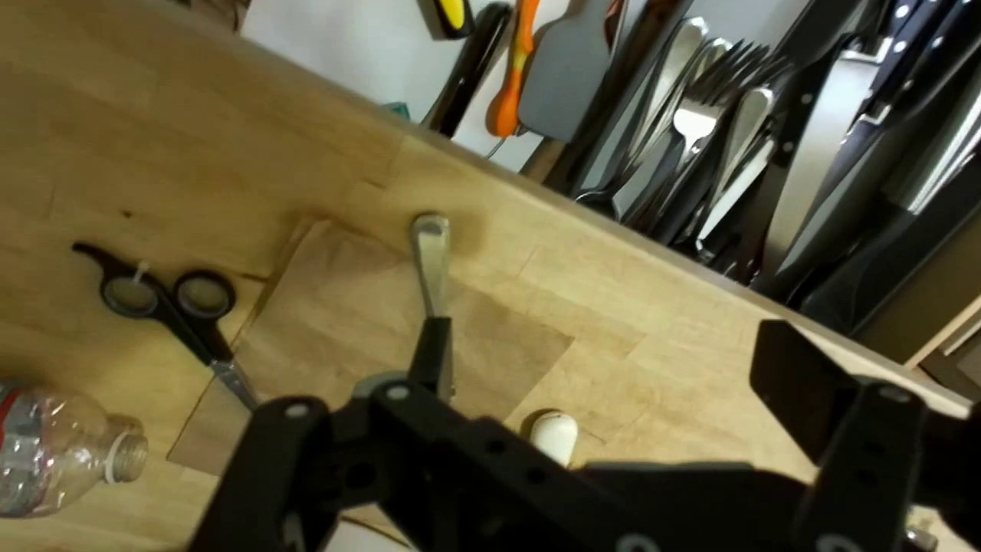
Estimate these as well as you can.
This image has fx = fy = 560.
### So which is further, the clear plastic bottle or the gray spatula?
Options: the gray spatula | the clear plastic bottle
the gray spatula

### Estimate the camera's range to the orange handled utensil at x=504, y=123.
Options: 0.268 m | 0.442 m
0.442 m

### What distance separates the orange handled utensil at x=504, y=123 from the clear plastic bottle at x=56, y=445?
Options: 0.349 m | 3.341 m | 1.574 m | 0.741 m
0.349 m

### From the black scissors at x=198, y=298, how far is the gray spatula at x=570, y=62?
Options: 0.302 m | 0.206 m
0.302 m

